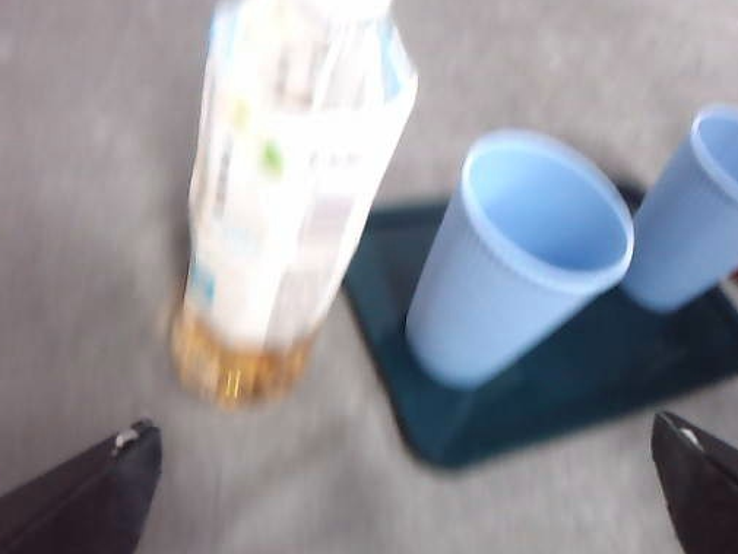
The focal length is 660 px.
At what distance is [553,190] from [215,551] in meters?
0.228

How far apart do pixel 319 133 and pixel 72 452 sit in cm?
18.9

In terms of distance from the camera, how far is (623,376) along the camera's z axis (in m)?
0.399

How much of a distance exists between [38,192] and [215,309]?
158 mm

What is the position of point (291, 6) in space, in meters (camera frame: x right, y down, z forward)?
(-0.021, -0.075, 0.186)

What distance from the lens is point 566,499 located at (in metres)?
0.342

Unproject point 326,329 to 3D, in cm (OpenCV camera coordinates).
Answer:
(-2.3, 2.9, 36.4)

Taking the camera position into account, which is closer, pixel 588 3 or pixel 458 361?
pixel 458 361

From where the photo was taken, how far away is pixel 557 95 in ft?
1.877

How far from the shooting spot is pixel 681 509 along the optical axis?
106 millimetres

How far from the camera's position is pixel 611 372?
399mm

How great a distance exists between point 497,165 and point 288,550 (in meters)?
0.199

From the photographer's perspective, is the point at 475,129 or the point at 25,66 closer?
the point at 25,66

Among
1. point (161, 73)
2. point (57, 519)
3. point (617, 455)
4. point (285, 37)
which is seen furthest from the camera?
point (161, 73)

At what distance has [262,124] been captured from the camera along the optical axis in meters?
0.192

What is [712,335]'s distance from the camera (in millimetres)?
443

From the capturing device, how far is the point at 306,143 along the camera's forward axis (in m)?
0.193

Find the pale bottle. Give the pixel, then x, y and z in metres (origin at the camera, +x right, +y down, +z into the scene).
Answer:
[297,173], at (-0.022, -0.031, 0.202)
